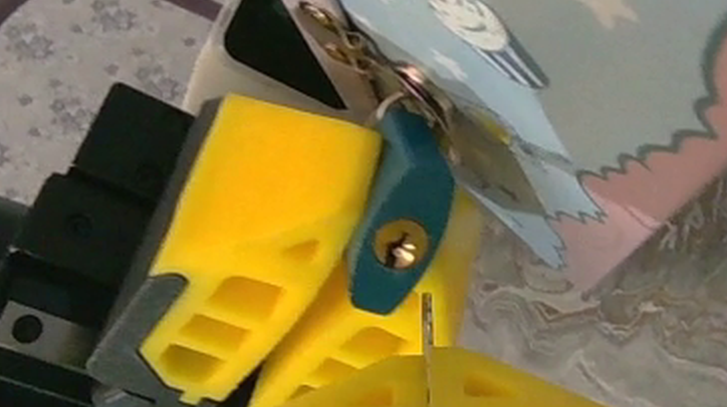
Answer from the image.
The range from the camera to the keyhole is 11.8 centimetres.
The real width of the small teal padlock is roughly 1.2 centimetres.
The thin metal key has a depth from the camera of 12.1 centimetres.
Judging from the image, the small teal padlock is about 3.0 centimetres long.
The distance from the keyhole at [406, 247] to the small teal padlock at [400, 197] is 0.8 centimetres.
